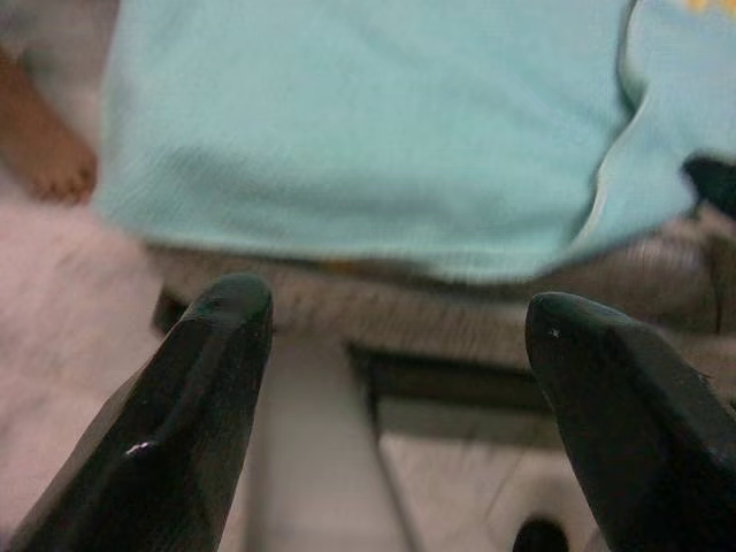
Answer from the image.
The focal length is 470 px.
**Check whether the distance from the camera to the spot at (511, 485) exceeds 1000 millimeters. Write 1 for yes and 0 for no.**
0

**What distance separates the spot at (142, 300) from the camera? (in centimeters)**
63.5 centimeters.

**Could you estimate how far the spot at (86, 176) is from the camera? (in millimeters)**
690 millimeters.

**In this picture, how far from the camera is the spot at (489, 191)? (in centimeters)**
21.7 centimeters.

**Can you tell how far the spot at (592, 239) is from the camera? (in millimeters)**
221 millimeters.

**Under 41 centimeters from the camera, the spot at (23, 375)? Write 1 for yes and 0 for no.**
0

